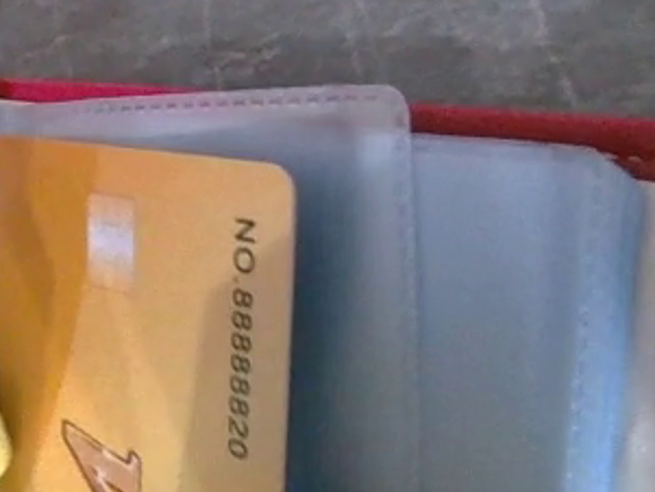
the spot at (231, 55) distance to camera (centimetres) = 10
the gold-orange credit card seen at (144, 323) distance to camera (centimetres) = 9
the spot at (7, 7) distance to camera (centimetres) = 12
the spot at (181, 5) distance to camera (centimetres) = 11
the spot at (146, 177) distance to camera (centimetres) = 9
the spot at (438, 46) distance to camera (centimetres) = 9
